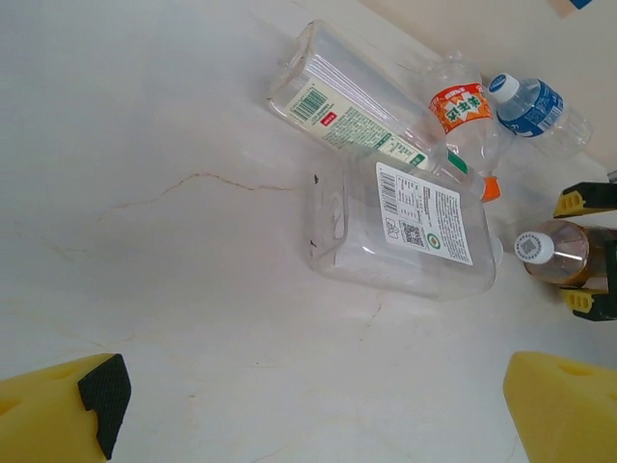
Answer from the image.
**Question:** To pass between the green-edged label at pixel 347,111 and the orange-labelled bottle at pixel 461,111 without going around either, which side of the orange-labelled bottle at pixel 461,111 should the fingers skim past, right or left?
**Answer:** left

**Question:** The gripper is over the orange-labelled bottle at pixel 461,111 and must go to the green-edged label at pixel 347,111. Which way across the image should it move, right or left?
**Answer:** left

